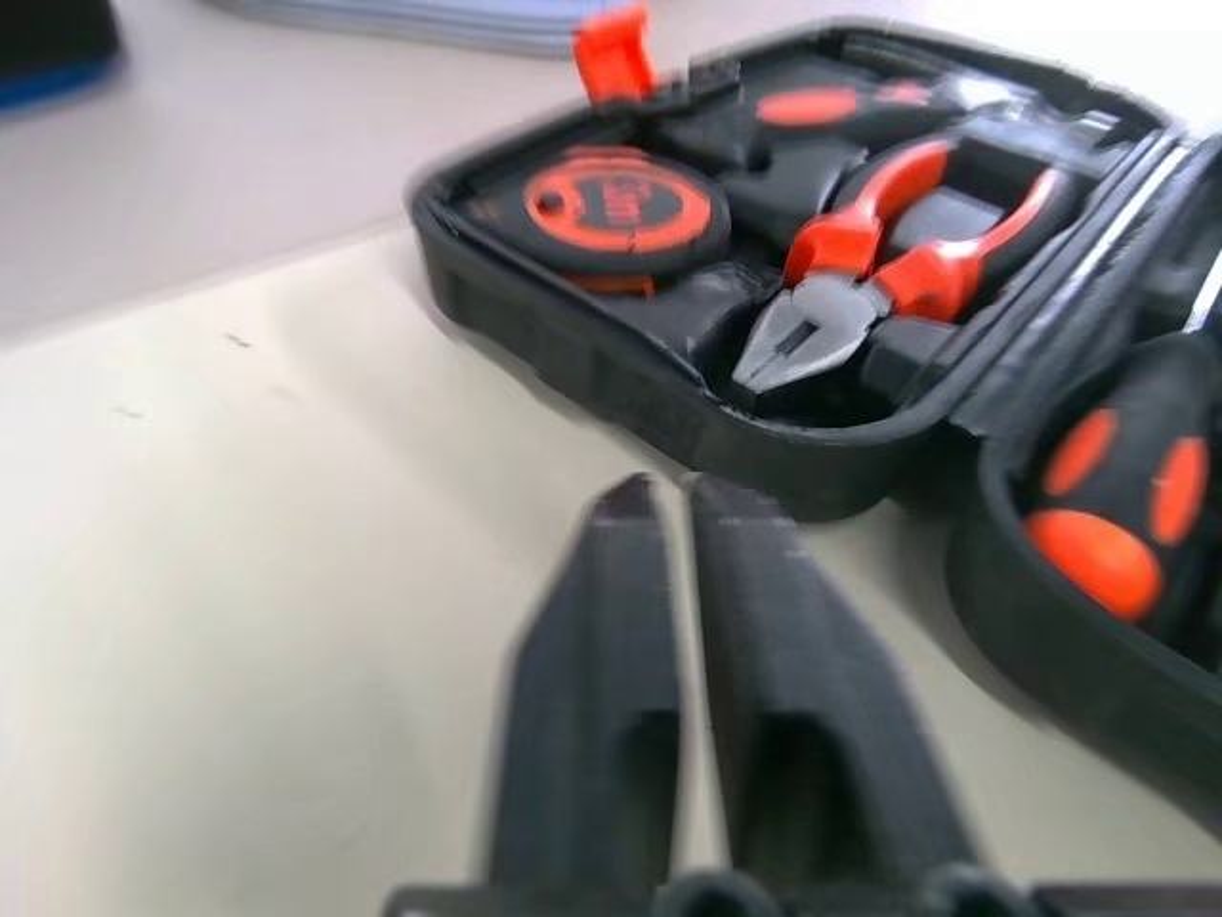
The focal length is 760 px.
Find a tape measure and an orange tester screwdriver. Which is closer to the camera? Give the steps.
Tape measure: pixel (617, 218), depth ≈ 18.5 cm
Orange tester screwdriver: pixel (1127, 478), depth ≈ 13.3 cm
Depths: 13.3 < 18.5
Answer: orange tester screwdriver
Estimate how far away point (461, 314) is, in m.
0.187
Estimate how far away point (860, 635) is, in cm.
6.9
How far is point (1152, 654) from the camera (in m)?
0.108
